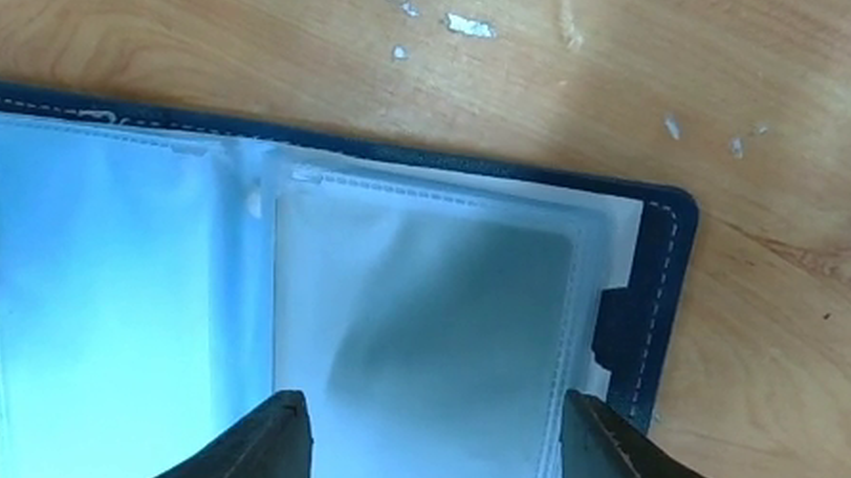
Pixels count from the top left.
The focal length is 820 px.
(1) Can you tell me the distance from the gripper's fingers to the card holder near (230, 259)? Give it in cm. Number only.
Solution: 4.6
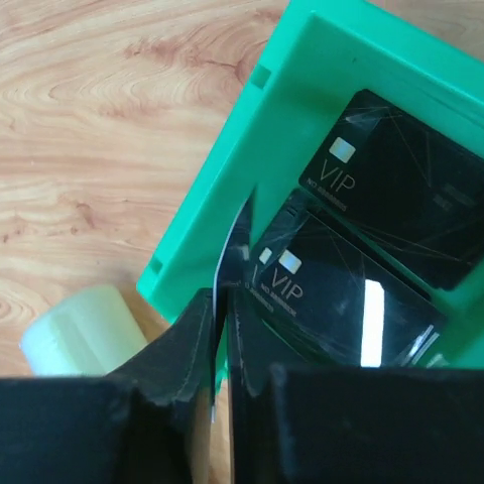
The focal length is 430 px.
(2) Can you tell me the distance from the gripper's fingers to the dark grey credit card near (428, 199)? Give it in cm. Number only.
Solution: 11.4
